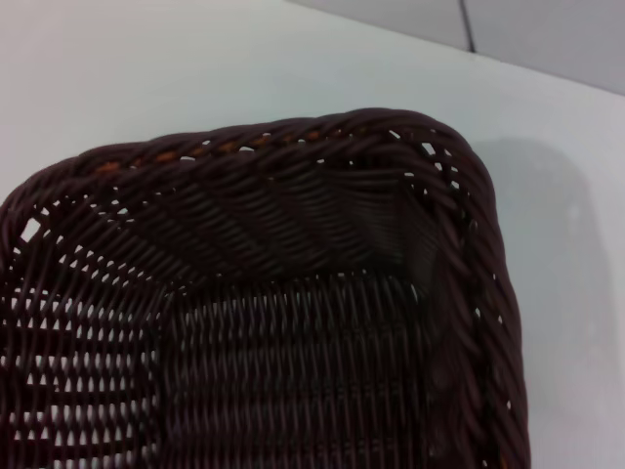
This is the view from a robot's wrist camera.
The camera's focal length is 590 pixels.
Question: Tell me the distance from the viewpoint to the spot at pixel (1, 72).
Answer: 446 mm

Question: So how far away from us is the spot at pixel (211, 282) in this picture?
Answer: 323 mm

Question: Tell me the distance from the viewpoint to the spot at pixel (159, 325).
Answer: 325 mm

